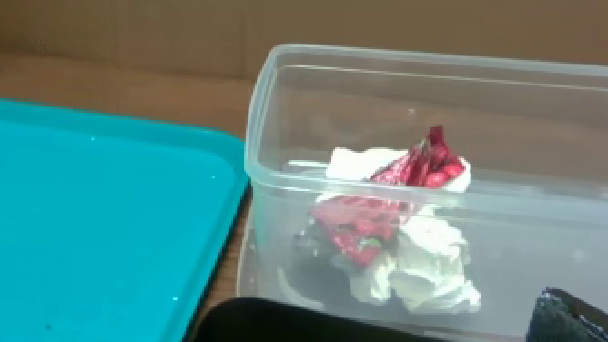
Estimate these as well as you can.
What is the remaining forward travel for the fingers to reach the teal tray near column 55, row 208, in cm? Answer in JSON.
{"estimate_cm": 27.8}
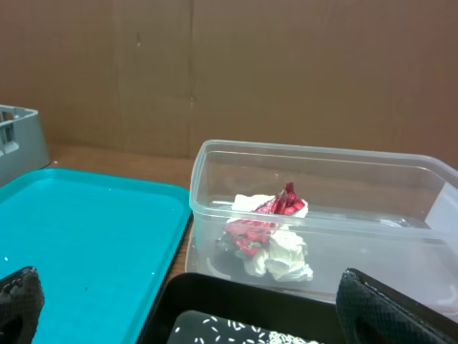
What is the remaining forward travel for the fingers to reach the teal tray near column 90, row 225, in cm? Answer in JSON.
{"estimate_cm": 27.9}
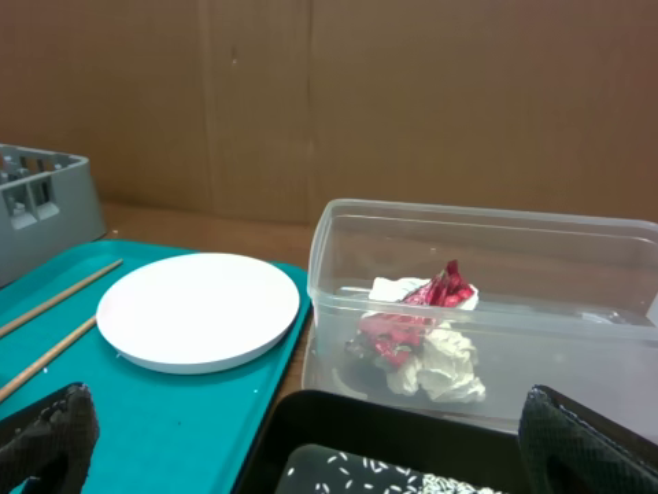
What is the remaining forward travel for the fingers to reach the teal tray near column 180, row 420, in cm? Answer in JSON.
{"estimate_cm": 16.5}
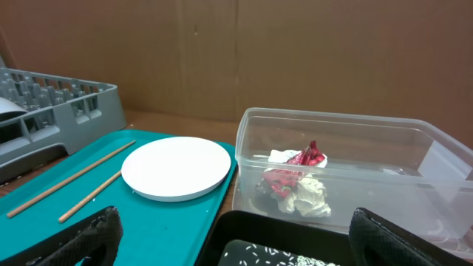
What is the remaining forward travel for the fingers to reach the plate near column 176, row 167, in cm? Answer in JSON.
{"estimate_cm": 29.5}
